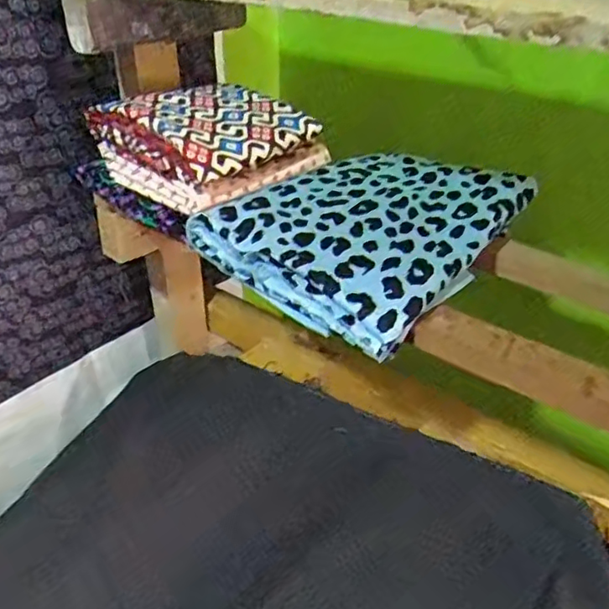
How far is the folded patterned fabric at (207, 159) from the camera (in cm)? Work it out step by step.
Edge pixels: (107, 169), (318, 120)
True size: about 21.5 cm
Size in the image = sqrt((318 - 107)^2 + (169 - 120)^2) = 217 px
Focal length: about 630 px
Distance from the camera = focal length * true size / size in the image = 630 * 21.5 / 217 = 62.4 cm
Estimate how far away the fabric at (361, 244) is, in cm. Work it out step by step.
Edge pixels: (185, 222), (511, 222)
True size: about 29.5 cm
Size in the image = 511 - 185 = 326 px
Distance from the camera = focal length * true size / size in the image = 630 * 29.5 / 326 = 57.0 cm
